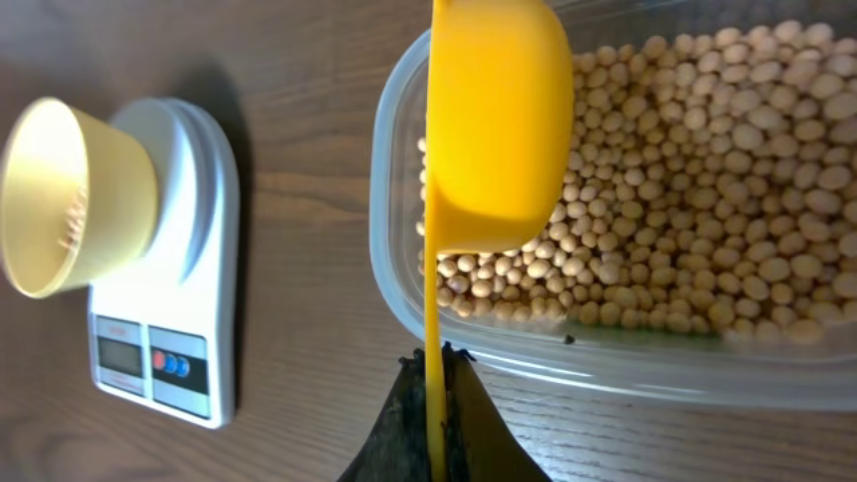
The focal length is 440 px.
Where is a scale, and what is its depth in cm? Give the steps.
Position in the image: (162, 303)
Opposite edges: (159, 410), (168, 99)
Size in the image = sqrt((168 - 159)^2 + (410 - 99)^2) = 311 px
Actual size ≈ 21.5 cm
Distance from the camera = focal length * actual size / size in the image = 440 * 21.5 / 311 = 30.4 cm
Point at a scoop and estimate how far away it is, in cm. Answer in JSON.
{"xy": [501, 91], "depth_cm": 9.5}
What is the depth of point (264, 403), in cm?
27.6
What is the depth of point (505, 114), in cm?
9.5
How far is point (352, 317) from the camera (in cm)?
24.7
